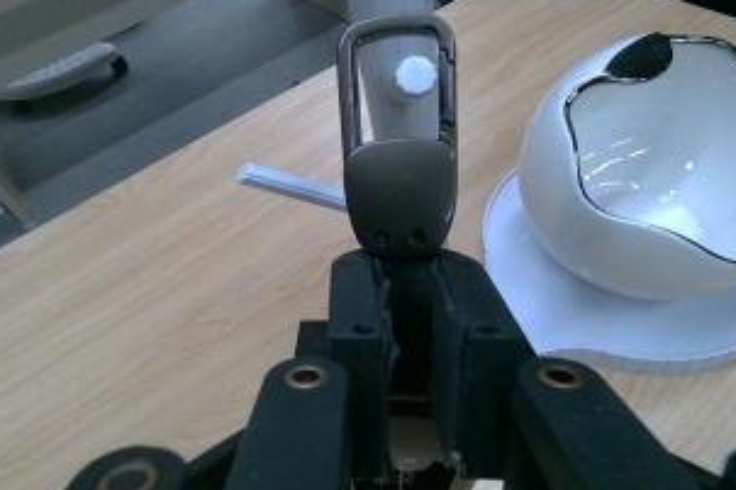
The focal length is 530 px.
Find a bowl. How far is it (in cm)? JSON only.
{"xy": [673, 166], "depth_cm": 29.3}
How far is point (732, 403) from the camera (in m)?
0.25
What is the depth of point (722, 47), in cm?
25.6
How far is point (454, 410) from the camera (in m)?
0.08
